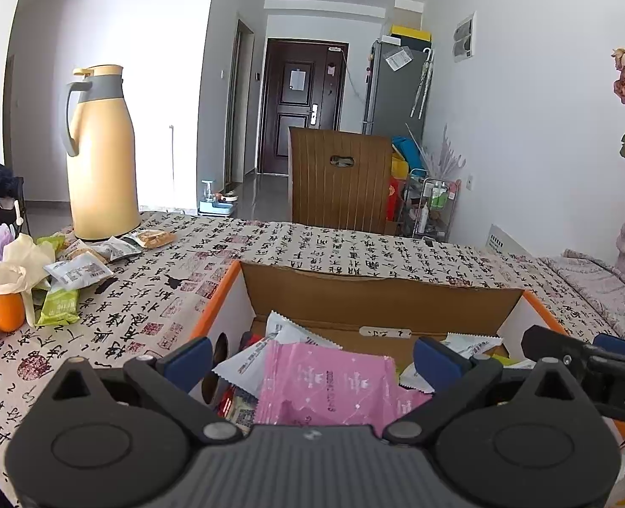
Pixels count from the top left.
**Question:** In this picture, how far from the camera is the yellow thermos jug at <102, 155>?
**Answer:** 422 millimeters

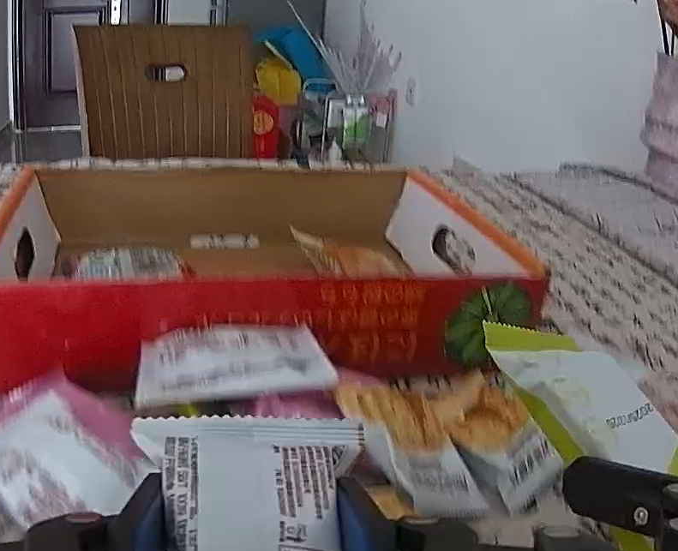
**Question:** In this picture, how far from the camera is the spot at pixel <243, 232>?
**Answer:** 539 millimeters

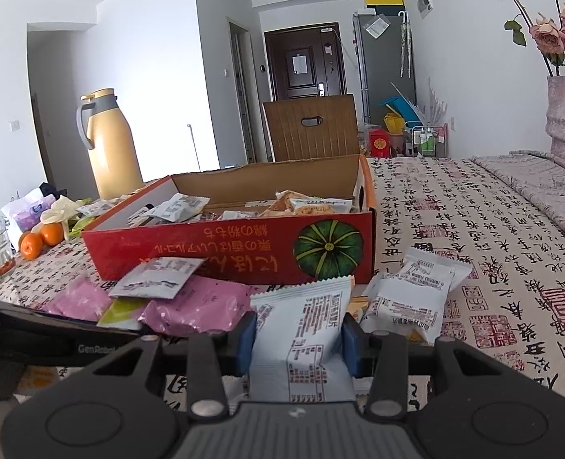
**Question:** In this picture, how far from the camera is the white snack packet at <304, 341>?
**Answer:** 118 millimeters

